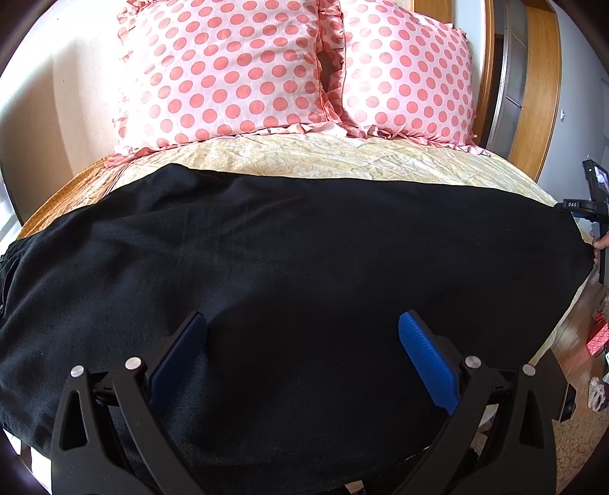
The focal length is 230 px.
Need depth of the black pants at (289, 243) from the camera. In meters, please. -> 0.161 m.
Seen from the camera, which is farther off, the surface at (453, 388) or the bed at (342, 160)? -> The bed at (342, 160).
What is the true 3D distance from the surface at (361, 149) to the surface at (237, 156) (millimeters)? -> 200 mm.
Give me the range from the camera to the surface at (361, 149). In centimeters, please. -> 35.6 cm.
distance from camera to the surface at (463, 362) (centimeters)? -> 6.3 cm.
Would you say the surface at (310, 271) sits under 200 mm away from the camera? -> Yes.
